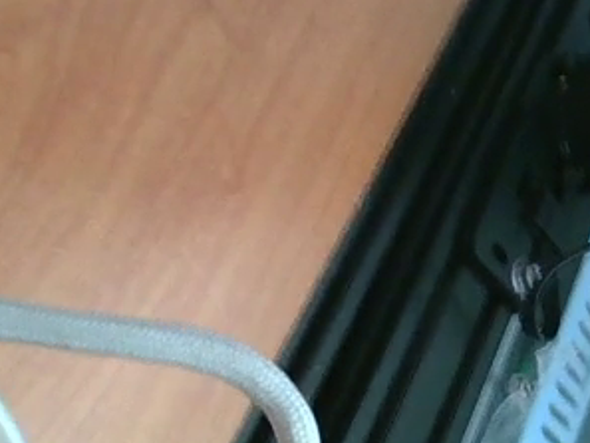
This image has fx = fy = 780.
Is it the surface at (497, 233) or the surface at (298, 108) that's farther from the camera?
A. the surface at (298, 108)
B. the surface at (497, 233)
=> B
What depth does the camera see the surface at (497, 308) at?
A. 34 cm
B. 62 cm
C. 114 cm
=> A
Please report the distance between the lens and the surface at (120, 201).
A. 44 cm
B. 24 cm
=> B
